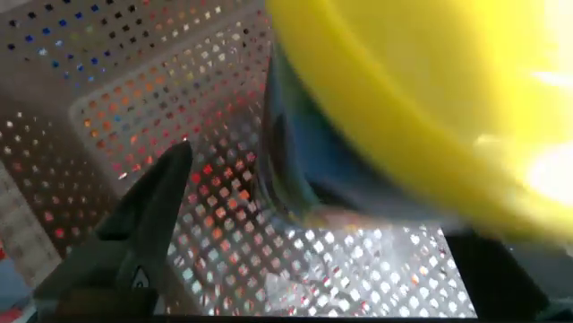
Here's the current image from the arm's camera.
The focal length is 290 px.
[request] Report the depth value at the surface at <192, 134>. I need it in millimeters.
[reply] 236 mm
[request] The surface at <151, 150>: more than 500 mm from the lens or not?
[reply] nope
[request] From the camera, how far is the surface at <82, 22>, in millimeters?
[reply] 189 mm
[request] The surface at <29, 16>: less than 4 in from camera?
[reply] nope
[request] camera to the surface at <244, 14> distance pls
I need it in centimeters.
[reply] 25.3 cm
